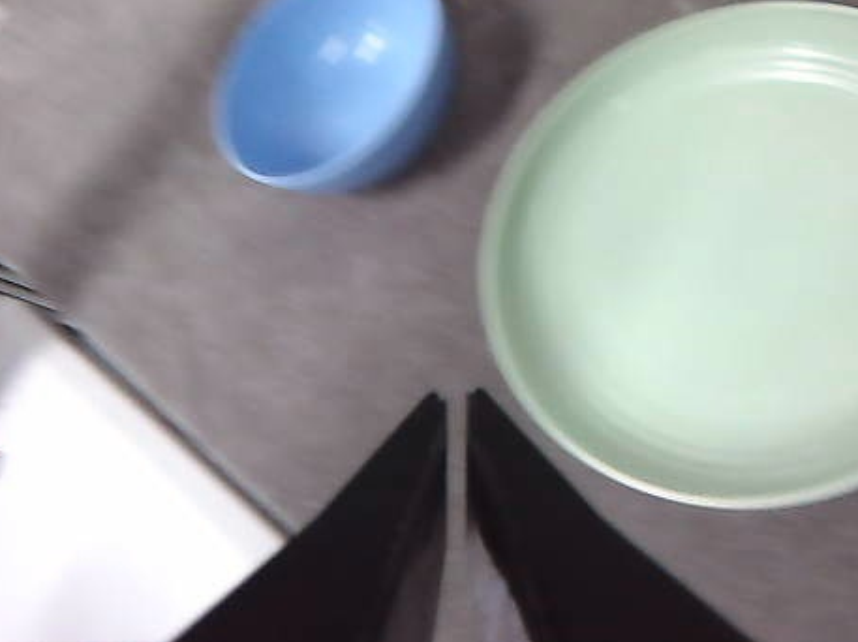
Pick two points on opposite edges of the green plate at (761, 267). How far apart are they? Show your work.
Real size ≈ 19.5 cm
Edge pixels: (758, 2), (758, 505)
Size in the image = 505 − 2 = 503 px
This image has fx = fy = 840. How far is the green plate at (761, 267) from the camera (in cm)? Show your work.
Depth = focal length × real size / size in the image = 840 × 19.5 / 503 = 32.6 cm
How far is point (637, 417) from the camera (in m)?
0.322
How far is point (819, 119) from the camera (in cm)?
33.4
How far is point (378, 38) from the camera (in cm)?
46.5
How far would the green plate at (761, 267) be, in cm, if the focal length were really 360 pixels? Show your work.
Depth = focal length × real size / size in the image = 360 × 19.5 / 503 = 14.0 cm
